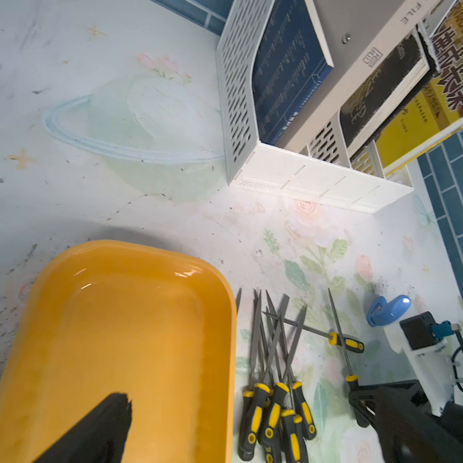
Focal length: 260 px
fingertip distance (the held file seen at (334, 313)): 13.5 inches.
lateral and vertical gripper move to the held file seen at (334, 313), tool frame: 5.1 inches right, then 7.2 inches down.
